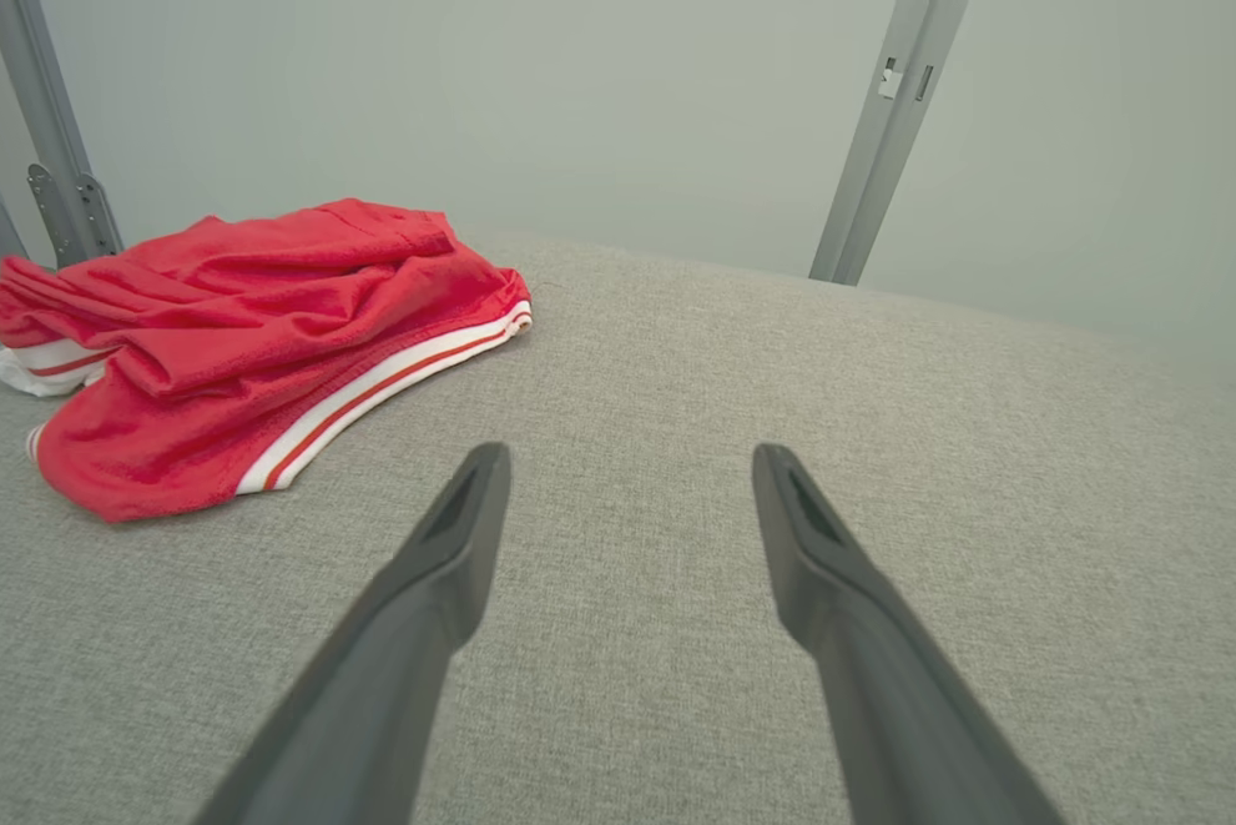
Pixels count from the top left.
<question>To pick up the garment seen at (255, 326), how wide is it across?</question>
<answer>About 18.5 cm.</answer>
